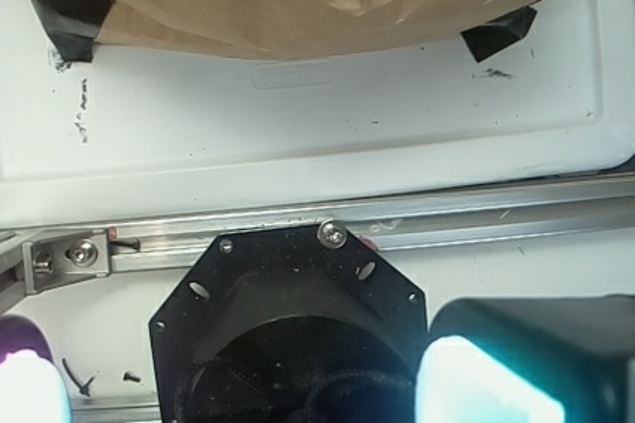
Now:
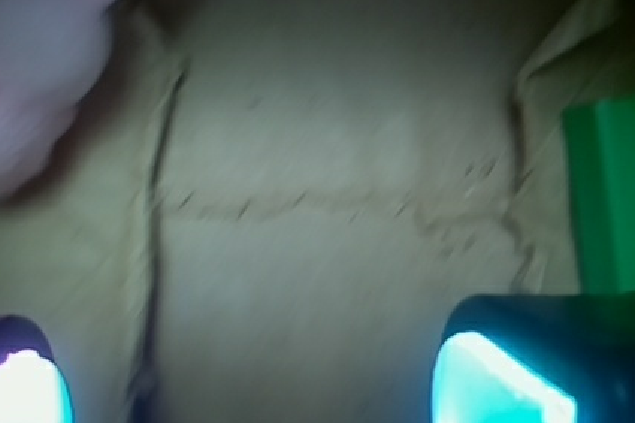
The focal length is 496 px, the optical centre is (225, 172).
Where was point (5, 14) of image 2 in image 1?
out of view
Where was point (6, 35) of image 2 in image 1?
out of view
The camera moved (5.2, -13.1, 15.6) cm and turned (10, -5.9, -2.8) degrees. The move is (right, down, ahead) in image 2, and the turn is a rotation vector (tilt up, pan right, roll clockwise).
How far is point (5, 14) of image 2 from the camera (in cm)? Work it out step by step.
Same point in image 1: out of view, so can't triangulate
Estimated depth: about 11.0 cm
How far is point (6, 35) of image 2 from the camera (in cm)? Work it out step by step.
Same point in image 1: out of view, so can't triangulate
Estimated depth: about 11.0 cm
